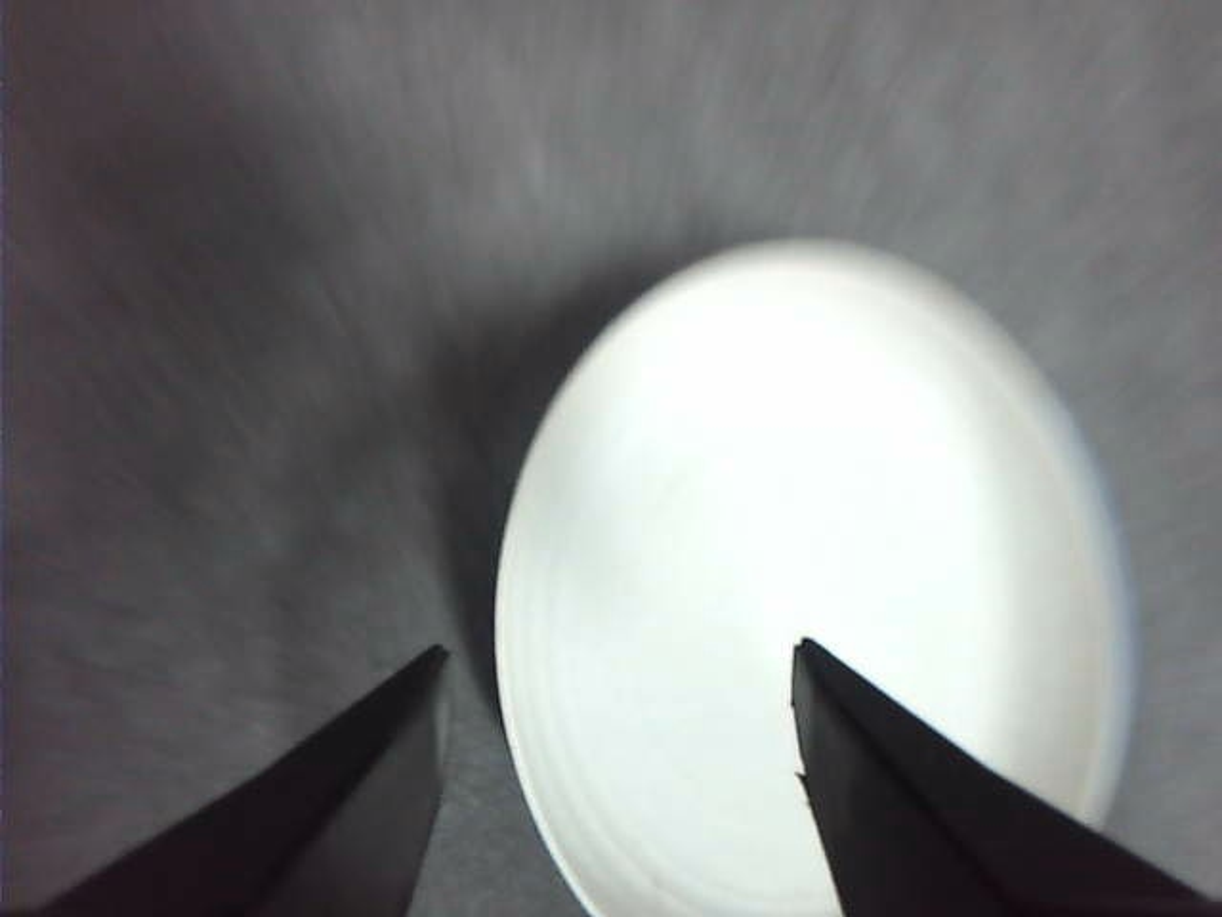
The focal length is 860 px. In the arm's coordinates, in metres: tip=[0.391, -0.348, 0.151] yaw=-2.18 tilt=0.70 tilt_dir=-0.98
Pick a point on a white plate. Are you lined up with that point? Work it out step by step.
White plate: pixel (823, 554)
Spot straight below the gripper: (519, 688)
Error right in the image: about 0.098 m
Error up in the image: about 0.040 m
Image right, in the arm's axes = (cos(yaw), sin(yaw)) = (cos(-2.18), sin(-2.18)) = (-0.572, -0.820)
Image up, in the arm's axes = (-sin(yaw), cos(yaw)) = (0.820, -0.572)
Move = error right * image right + error up * image up = 0.098 * (-0.572, -0.820) + 0.040 * (0.820, -0.572) = (-0.023, -0.103) m
Target = tip + move = (0.391, -0.348) + (-0.023, -0.103) = (0.368, -0.451) m
Length of the move = sqrt((-0.023)^2 + (-0.103)^2) = 0.106 m
Lined up (within 0.02 m)? 0.106 >= 0.02, so no
